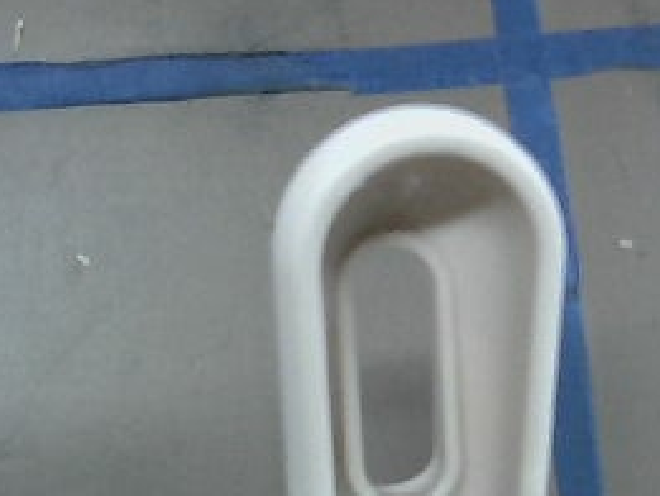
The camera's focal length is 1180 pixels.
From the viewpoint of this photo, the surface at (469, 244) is 14.5 cm away.
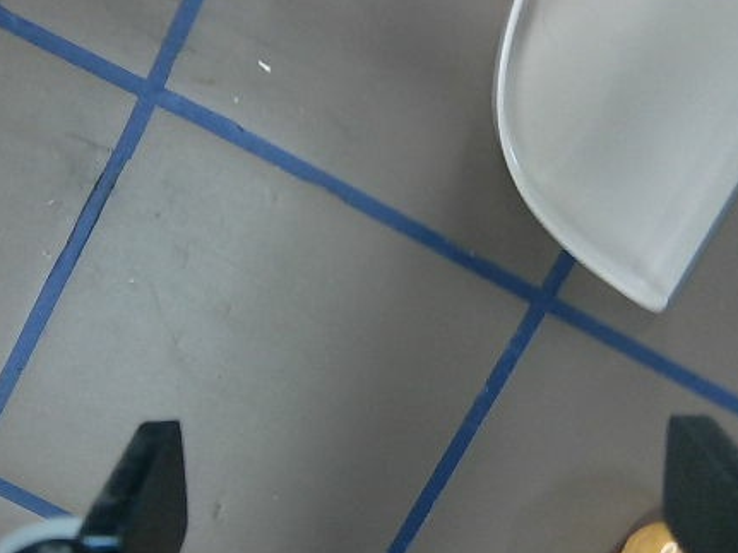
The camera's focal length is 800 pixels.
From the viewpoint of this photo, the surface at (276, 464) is 45.9 cm away.
